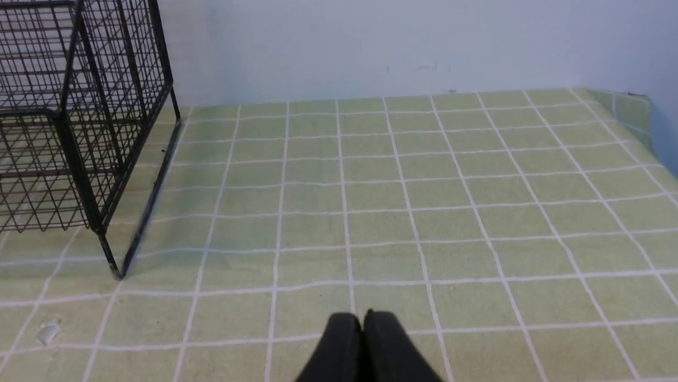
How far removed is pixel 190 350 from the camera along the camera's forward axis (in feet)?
1.25

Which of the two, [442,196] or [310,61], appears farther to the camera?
[310,61]

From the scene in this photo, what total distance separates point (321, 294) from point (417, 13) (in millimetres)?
393

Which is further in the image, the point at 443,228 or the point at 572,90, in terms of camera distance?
the point at 572,90

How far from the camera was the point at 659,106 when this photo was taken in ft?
2.46

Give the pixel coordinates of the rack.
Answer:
(28, 110)

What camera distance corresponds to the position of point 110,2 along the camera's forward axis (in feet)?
1.78

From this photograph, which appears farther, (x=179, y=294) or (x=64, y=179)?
(x=64, y=179)

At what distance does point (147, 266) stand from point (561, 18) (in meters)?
0.55

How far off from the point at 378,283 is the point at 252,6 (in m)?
0.39

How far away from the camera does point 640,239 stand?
473mm

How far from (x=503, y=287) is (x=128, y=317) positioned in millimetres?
281

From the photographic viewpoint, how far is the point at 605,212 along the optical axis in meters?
0.51

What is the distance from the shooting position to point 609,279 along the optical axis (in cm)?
43.3

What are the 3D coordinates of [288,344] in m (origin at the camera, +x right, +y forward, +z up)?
(-0.035, 0.385, -0.106)

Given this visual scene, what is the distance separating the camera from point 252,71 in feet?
2.32

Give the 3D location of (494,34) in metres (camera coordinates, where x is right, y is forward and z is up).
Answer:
(0.188, 0.690, 0.190)

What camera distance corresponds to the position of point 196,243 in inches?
19.03
